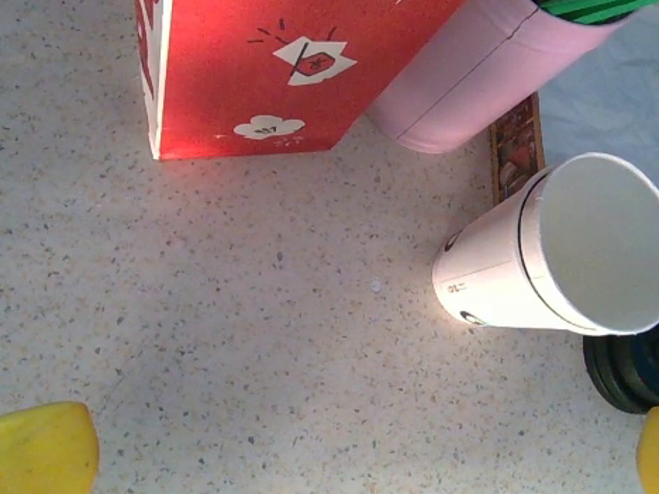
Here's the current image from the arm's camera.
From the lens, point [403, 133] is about 0.360 m away.
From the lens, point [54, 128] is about 0.311 m away.
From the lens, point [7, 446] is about 0.077 m away.
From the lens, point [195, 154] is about 0.319 m away.
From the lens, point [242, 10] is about 0.187 m away.
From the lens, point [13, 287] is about 0.290 m away.
